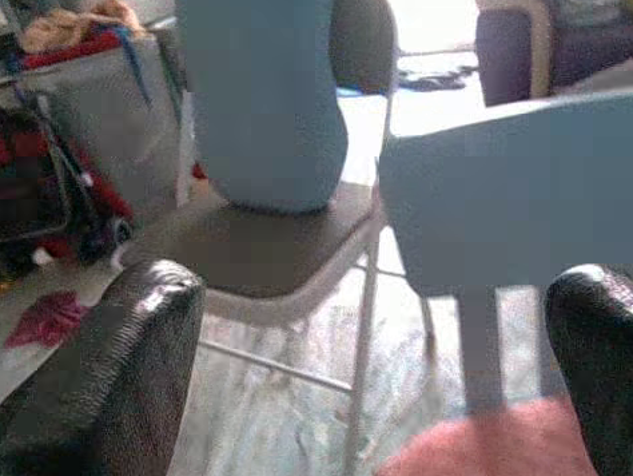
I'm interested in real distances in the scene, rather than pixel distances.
how far away is the spot at pixel column 187, row 72 from the spot at pixel column 476, row 424
Just about 0.685 metres.
What's the distance from my viewpoint to the spot at pixel column 469, row 401?
The depth is 0.582 metres.
Which object, the spot at pixel column 374, row 412 or the spot at pixel column 476, row 424, has more distance to the camera?
The spot at pixel column 374, row 412 sits farther back.
distance from camera to the spot at pixel column 291, row 185?
0.854 metres or so.
Roughly how far is the spot at pixel column 321, row 59 from the spot at pixel column 374, row 412 in the actual scene?
About 0.626 metres apart.
Tell me which of the spot at pixel column 321, row 59 and the spot at pixel column 199, row 420 is more distant from the lens.
The spot at pixel column 199, row 420 is further away.
